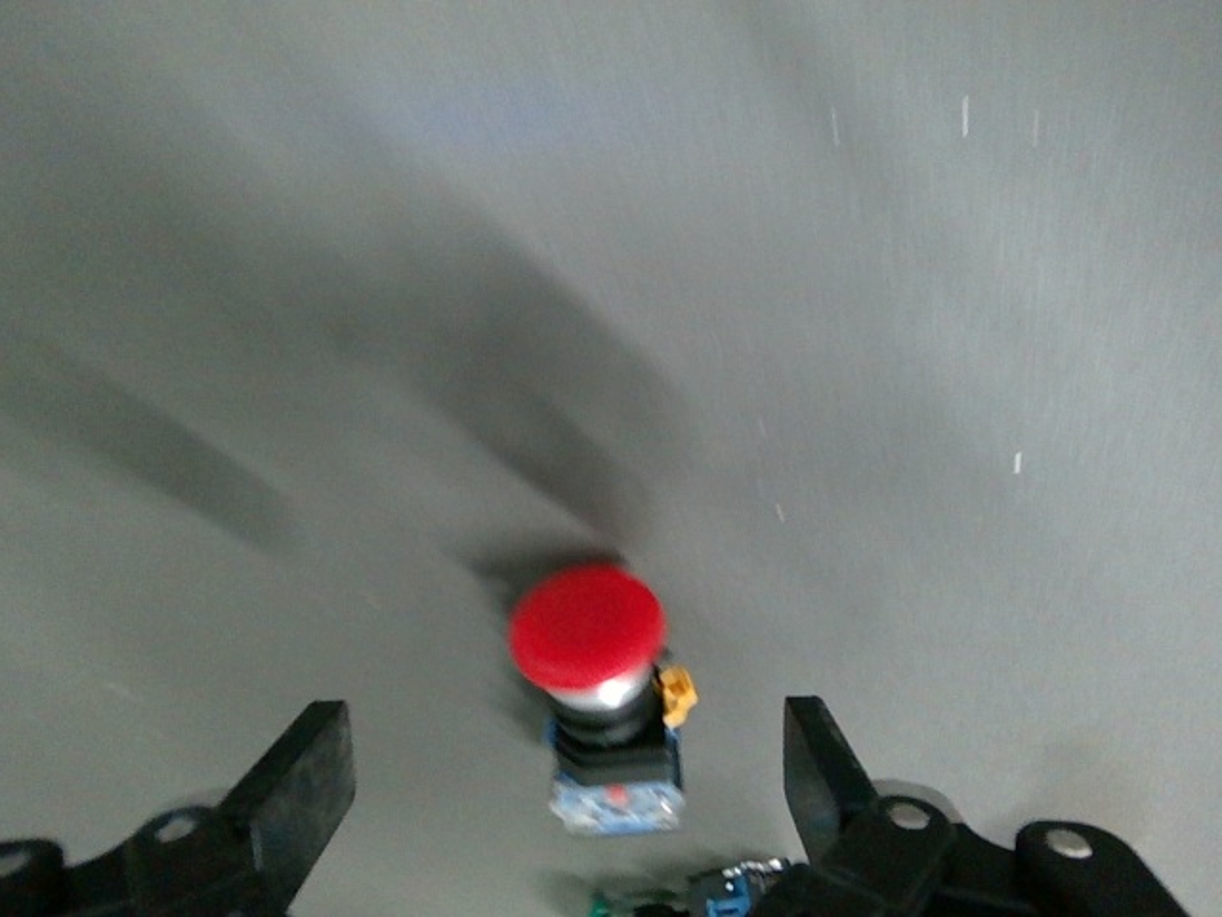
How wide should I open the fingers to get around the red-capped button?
37 millimetres
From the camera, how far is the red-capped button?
181 millimetres
